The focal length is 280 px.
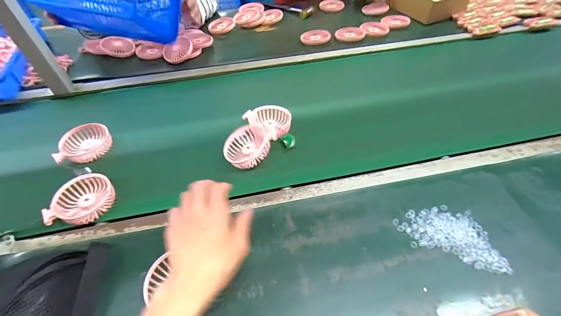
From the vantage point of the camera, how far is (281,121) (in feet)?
1.943

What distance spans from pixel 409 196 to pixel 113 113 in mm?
872

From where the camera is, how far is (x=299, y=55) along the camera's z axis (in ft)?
2.713

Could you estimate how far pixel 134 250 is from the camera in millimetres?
425

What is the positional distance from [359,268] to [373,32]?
2.353 feet

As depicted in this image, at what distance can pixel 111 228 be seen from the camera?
456 millimetres

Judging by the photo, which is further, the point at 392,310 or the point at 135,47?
the point at 135,47

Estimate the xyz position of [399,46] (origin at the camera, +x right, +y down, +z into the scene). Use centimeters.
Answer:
(37.6, -35.1, 87.8)

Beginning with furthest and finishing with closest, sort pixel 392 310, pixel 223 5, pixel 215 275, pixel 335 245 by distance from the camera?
pixel 223 5 > pixel 335 245 > pixel 392 310 > pixel 215 275

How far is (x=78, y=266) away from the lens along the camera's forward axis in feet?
1.220

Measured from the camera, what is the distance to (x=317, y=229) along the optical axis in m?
0.442

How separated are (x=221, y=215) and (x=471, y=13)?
3.294ft

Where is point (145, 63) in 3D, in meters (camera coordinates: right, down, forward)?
(-0.390, -0.272, 0.804)

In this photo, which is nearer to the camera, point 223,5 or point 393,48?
point 393,48

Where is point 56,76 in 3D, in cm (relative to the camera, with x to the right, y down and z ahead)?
(-52.5, -19.0, 65.3)

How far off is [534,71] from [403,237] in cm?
122.5

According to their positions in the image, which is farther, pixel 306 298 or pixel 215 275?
pixel 306 298

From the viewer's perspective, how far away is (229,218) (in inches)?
12.92

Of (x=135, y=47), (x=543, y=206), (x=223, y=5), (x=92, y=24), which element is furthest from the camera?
(x=223, y=5)

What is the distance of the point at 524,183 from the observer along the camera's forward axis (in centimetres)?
50.1

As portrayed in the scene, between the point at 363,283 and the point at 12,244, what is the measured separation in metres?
0.535

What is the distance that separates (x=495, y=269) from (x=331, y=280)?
238 mm

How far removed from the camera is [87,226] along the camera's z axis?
465 mm
